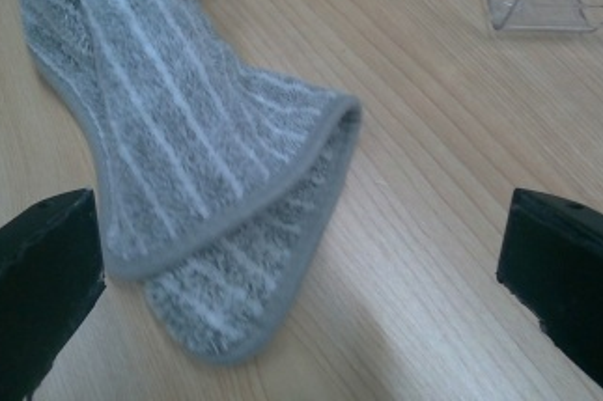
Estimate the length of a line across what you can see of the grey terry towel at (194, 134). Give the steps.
Actual span ≈ 11.1 cm
Opposite edges: (97, 169), (326, 89)
Apparent span = sqrt((326 - 97)^2 + (169 - 89)^2) = 243 px
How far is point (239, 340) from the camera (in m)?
0.138
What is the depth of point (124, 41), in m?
0.154
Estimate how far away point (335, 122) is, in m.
0.162
